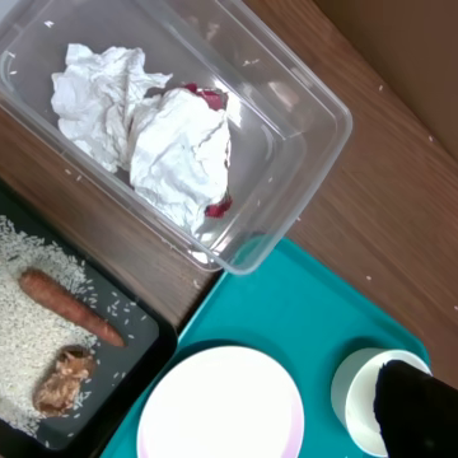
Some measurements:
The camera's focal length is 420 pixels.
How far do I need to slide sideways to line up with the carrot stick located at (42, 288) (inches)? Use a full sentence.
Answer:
To line the gripper up with the carrot stick located at (42, 288), it needs to move 5 inches to the left.
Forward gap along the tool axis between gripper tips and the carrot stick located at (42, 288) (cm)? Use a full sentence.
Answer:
The fingertips would come level with the carrot stick located at (42, 288) after a forward move of 25 centimetres.
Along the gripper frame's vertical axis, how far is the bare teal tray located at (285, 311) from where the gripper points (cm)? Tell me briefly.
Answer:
It's 22 centimetres down in the gripper's frame.
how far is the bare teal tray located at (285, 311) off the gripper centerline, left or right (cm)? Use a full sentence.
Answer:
For the fingers to line up with the bare teal tray located at (285, 311), the hand should shift 12 centimetres to the right.
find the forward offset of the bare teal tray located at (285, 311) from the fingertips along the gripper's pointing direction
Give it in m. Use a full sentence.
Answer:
The gripper's remaining advance to be level with the bare teal tray located at (285, 311) is 0.31 metres.
